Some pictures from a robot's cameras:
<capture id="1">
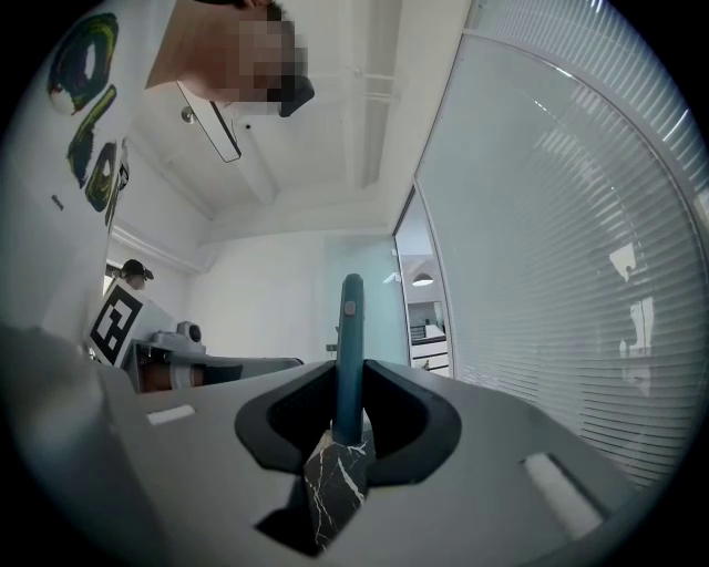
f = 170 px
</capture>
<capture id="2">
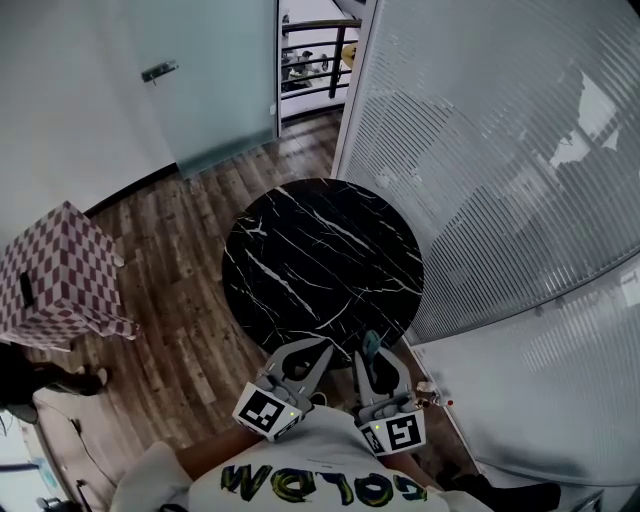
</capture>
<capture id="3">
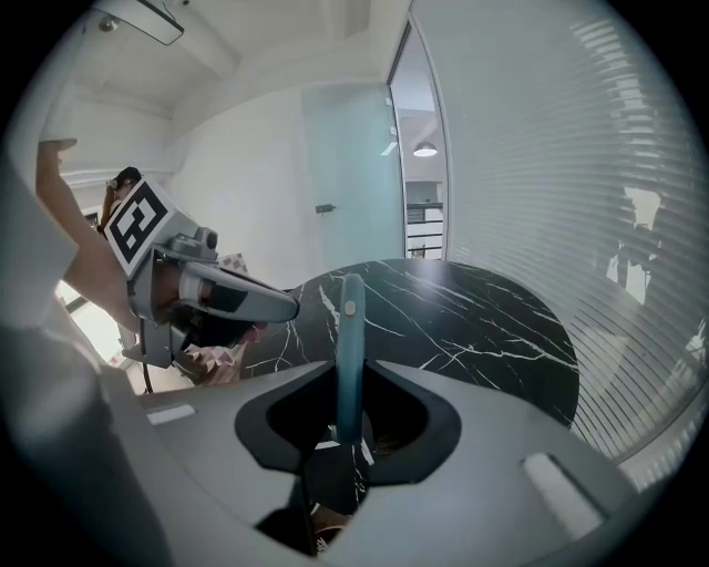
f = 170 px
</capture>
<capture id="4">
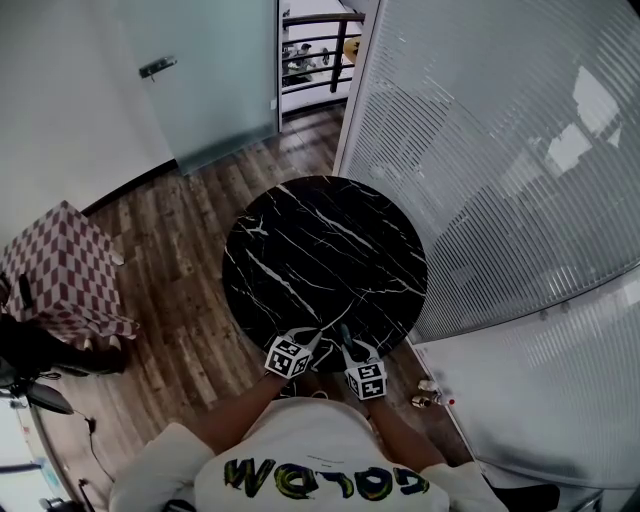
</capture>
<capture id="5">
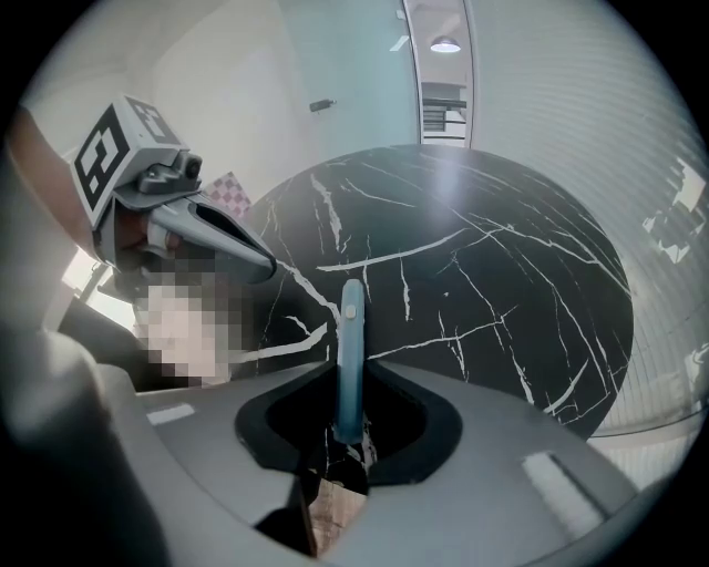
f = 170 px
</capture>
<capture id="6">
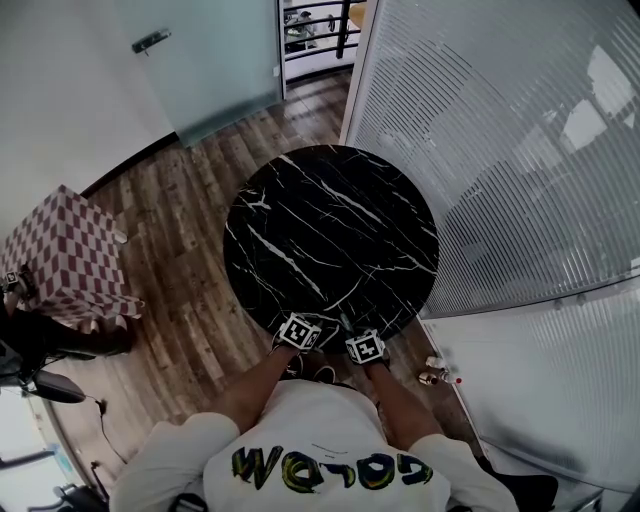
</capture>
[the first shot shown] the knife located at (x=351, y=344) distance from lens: 0.10 m.
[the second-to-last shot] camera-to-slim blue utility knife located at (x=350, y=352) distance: 0.10 m.
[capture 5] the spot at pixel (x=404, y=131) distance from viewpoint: 1.21 m.
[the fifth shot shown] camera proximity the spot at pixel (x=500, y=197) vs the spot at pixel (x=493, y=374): The spot at pixel (x=493, y=374).
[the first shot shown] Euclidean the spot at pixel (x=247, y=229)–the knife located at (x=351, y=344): 2.81 m.
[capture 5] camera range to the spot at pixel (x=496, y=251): 0.15 m.
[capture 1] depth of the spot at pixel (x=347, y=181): 2.50 m.
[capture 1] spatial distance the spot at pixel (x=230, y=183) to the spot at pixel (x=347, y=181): 1.88 m.
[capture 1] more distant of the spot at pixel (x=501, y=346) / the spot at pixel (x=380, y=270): The spot at pixel (x=380, y=270).
